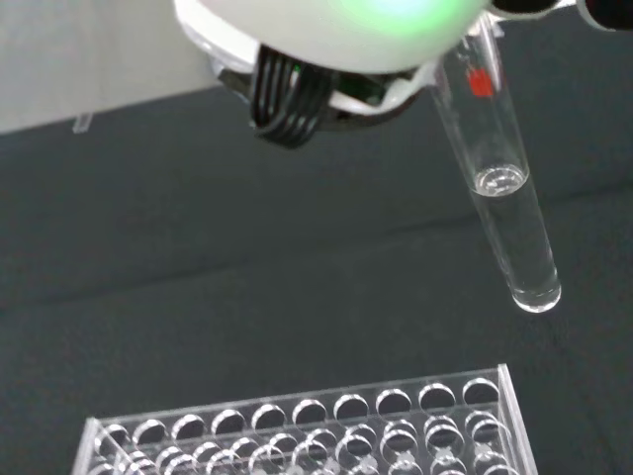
(1) Which one is closer to the lens, the rack at (316,431) or point (483,358), in this image? Answer in JSON.
Solution: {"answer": "rack at (316,431)"}
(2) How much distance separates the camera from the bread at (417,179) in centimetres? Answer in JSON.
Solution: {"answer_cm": null}
